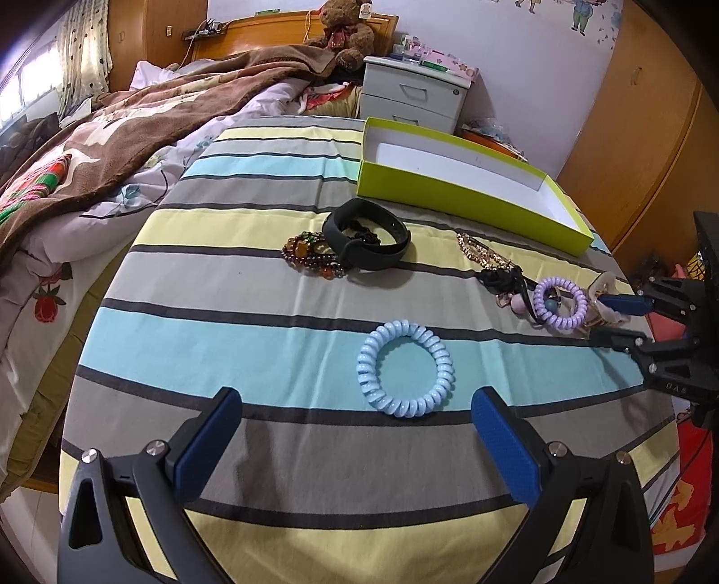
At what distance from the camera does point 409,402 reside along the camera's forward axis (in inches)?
5.13

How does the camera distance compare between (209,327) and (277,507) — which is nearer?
(277,507)

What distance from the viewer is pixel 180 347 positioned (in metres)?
0.131

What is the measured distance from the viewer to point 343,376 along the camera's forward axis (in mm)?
138

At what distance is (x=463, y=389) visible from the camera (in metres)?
0.142

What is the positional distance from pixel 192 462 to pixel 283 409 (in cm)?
6.1

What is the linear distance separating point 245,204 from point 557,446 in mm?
247

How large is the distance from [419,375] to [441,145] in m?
0.309

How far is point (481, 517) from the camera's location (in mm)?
100

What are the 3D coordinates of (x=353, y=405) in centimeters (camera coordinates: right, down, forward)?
(-0.1, 4.7, 13.0)

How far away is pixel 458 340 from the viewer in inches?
6.29

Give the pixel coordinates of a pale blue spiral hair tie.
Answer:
[406,368]

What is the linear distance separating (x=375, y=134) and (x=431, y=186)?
0.154 m

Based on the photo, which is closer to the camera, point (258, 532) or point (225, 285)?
point (258, 532)

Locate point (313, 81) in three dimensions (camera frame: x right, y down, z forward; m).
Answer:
(-0.155, -0.850, 0.761)

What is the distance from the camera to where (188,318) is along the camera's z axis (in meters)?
0.142

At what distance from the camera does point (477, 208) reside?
22.3cm
